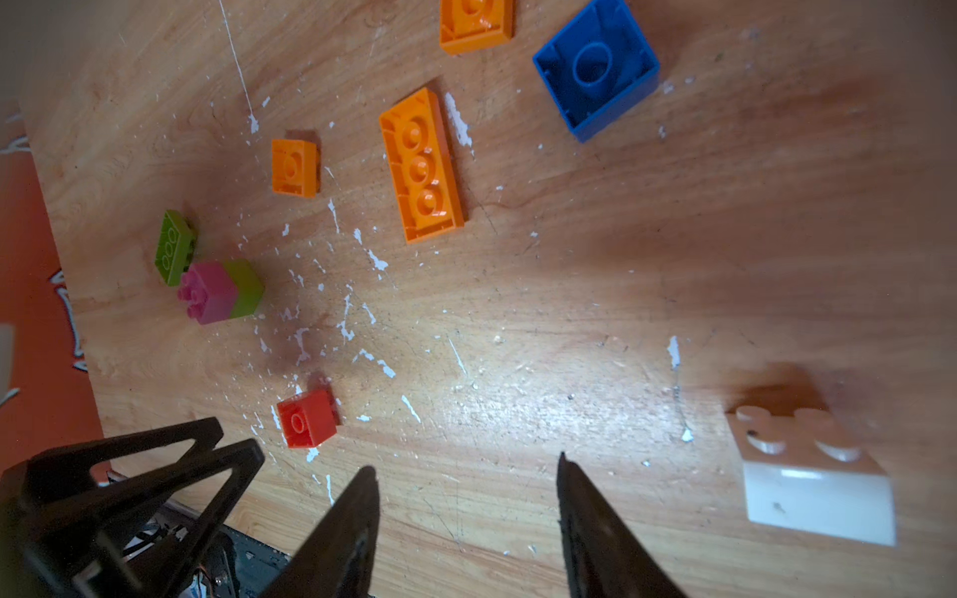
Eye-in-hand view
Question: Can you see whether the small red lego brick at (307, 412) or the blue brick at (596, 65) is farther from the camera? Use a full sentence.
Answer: Ranking the small red lego brick at (307, 412) and the blue brick at (596, 65) by depth, the farther comes out as the small red lego brick.

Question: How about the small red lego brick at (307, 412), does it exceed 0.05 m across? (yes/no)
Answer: No

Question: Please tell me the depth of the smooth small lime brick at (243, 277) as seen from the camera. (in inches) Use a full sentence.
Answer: In this image, the depth of the smooth small lime brick at (243, 277) is roughly 10.5 in.

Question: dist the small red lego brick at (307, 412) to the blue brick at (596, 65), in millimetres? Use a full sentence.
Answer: The actual distance between the small red lego brick at (307, 412) and the blue brick at (596, 65) is close to 246 mm.

